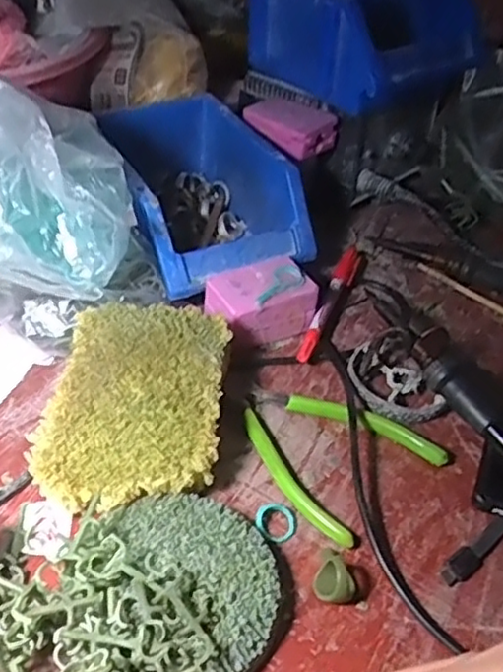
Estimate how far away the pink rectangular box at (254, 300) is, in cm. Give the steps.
Opposite edges: (204, 300), (318, 300)
Physical size ≈ 8.1 cm
Size in the image = 318 − 204 = 114 px
Focal length ≈ 660 px
Distance = focal length × physical size ÷ size in the image = 660 × 8.1 ÷ 114 = 46.9 cm
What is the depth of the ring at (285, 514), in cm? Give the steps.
Opposite edges: (254, 523), (297, 523)
Physical size ≈ 2.4 cm
Size in the image = 297 − 254 = 43 px
Distance = focal length × physical size ÷ size in the image = 660 × 2.4 ÷ 43 = 36.8 cm
